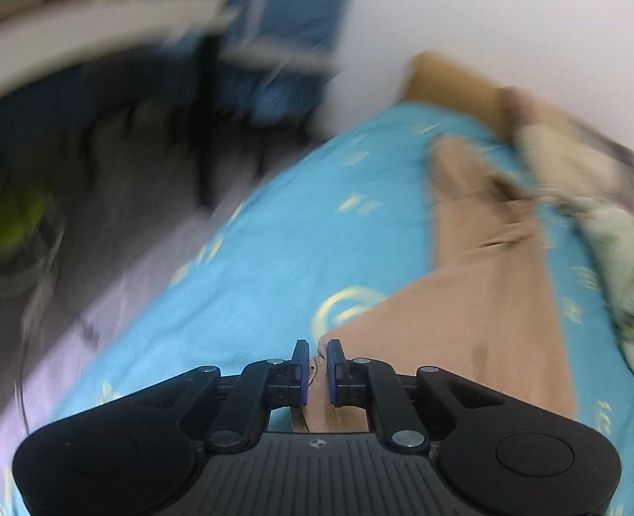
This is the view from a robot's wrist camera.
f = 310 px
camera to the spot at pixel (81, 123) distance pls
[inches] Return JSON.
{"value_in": 28.9}
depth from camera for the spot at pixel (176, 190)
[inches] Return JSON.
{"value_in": 38.9}
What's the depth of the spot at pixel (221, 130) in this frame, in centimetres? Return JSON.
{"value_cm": 131.2}
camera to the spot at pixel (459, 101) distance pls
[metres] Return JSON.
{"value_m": 0.871}
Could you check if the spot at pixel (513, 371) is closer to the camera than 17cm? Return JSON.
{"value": false}
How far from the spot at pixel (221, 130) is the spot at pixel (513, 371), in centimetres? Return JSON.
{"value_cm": 141.9}
